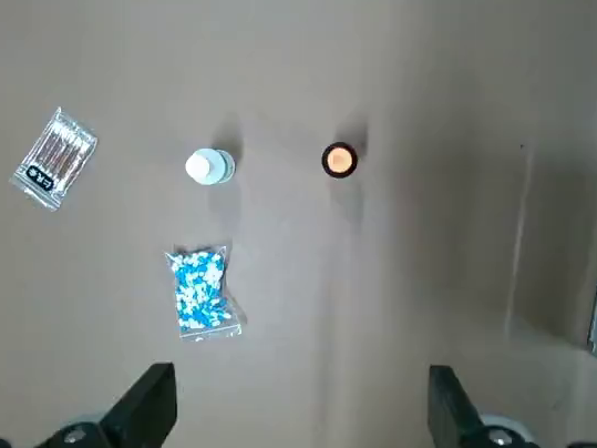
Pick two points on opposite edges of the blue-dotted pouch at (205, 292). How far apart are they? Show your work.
Physical span ≈ 13.4 cm
Edges: (198, 250), (213, 336)
Span in the image = sqrt((213 - 198)^2 + (336 - 250)^2) = 87 px
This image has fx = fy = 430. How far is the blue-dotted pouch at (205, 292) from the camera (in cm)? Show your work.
Distance from the camera = focal length * physical span / span in the image = 430 * 13.4 / 87 = 66.2 cm
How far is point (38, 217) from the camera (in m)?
0.621
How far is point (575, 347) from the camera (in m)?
0.638
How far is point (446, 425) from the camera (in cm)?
11.5
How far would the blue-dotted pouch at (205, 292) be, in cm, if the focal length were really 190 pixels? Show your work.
Distance from the camera = focal length * physical span / span in the image = 190 * 13.4 / 87 = 29.3 cm
